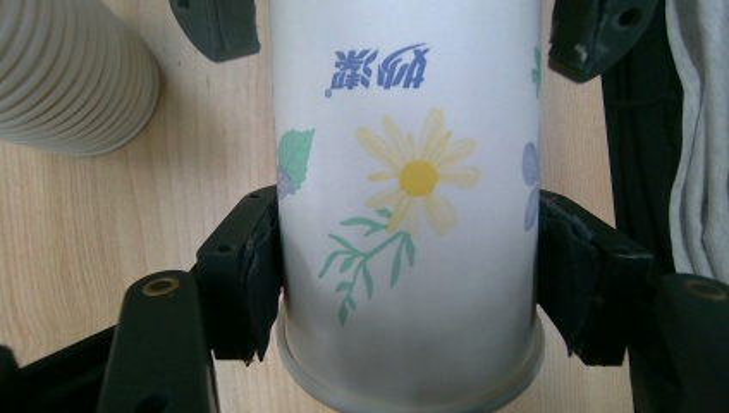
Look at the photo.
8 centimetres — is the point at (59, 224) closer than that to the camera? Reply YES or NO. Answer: NO
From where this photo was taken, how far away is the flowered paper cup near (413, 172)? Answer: 5.5 centimetres
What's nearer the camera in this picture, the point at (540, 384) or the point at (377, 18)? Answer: the point at (377, 18)
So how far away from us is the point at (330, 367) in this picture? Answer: 6.7 centimetres
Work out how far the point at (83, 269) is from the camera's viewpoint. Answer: 18.3 centimetres
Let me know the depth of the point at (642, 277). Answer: 6.3 centimetres
